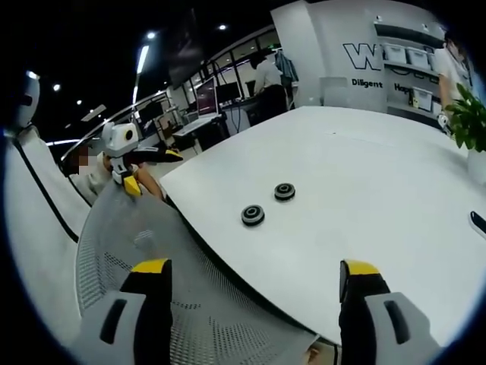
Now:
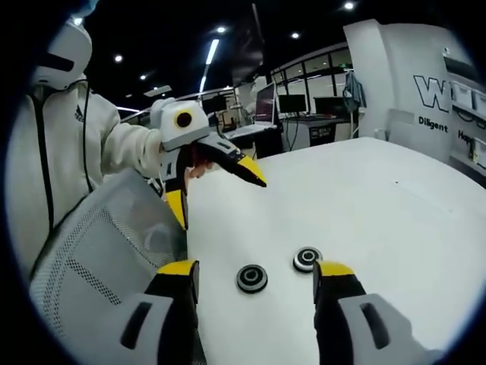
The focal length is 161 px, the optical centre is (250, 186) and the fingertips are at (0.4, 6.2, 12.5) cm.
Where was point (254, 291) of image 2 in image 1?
[257, 221]
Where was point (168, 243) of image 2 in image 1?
[172, 224]
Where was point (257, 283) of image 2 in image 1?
[256, 216]
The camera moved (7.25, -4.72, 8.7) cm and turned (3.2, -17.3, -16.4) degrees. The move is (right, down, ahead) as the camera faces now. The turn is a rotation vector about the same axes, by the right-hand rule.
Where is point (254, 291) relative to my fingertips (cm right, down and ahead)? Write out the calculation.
In image 1: (257, 221)
Lens distortion: too large to triangulate
Estimated depth ≈ 18.2 cm
Right of the camera ≈ 0.6 cm
Down from the camera ≈ 14.0 cm
From the fingertips = (right, down, depth) - fingertips = (0.6, 14.0, 18.2) - (0.4, 6.2, 12.5) = (0.2, 7.8, 5.7) cm
Is that point where the fingertips would close? no
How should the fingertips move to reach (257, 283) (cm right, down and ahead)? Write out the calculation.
In image 1: (256, 216)
Lens distortion: too large to triangulate
Estimated depth ≈ 18.4 cm
Right of the camera ≈ 0.9 cm
Down from the camera ≈ 12.7 cm
From the fingertips = (right, down, depth) - fingertips = (0.9, 12.7, 18.4) - (0.4, 6.2, 12.5) = (0.5, 6.5, 5.9) cm
Is that point where the fingertips would close? no
